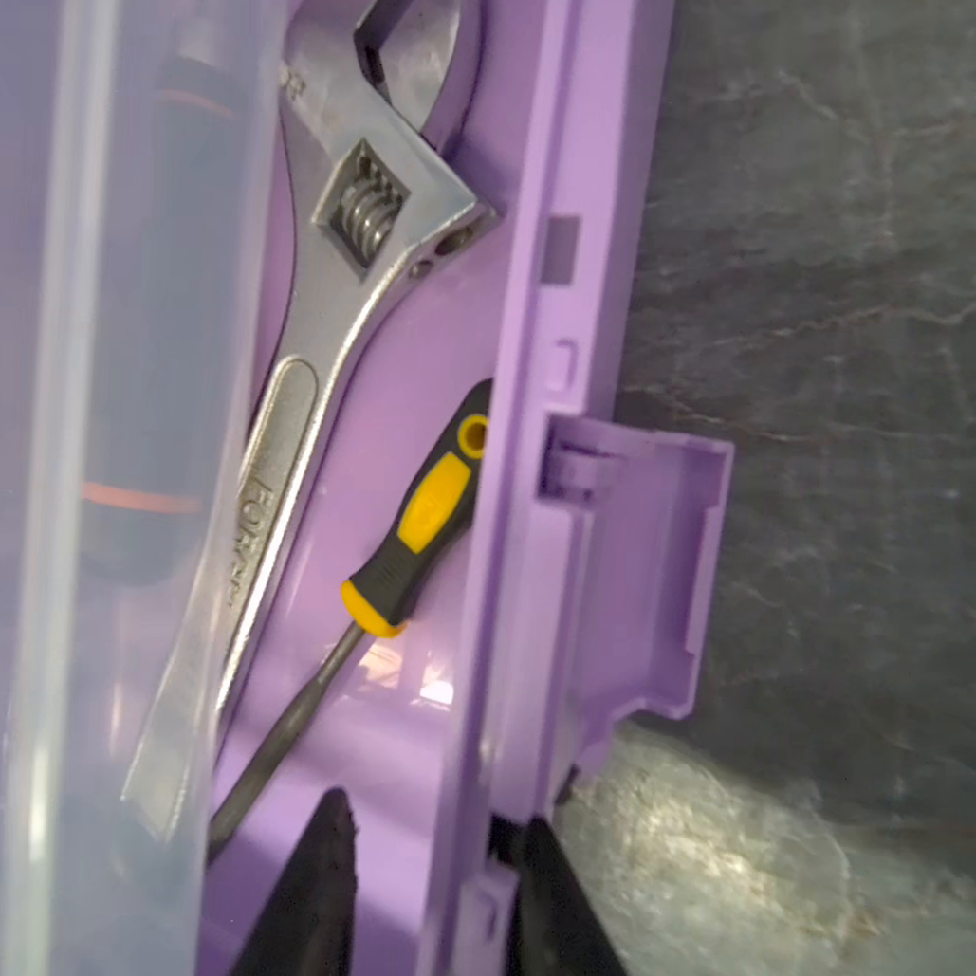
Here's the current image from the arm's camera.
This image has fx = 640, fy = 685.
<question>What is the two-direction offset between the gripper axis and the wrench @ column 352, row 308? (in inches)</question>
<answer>left 0.6 inches / up 2.2 inches</answer>
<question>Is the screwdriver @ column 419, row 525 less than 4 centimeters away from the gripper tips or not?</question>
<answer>nope</answer>
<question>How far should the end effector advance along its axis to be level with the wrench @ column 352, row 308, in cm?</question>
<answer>7.4 centimeters</answer>
